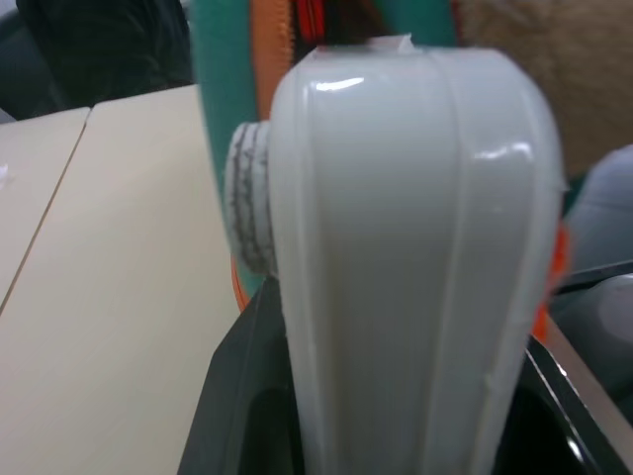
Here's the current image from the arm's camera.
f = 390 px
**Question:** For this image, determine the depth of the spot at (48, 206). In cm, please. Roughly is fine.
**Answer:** Maybe 37 centimeters.

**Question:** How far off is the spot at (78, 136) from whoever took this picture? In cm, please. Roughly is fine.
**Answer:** Somewhere near 46 centimeters.

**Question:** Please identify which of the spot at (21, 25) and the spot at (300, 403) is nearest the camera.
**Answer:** The spot at (300, 403) is nearer.

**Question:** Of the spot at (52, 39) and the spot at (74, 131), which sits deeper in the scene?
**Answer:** The spot at (52, 39).

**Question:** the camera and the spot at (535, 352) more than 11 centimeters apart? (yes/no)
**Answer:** no

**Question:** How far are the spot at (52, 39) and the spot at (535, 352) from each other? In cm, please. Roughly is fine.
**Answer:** Somewhere around 103 centimeters.

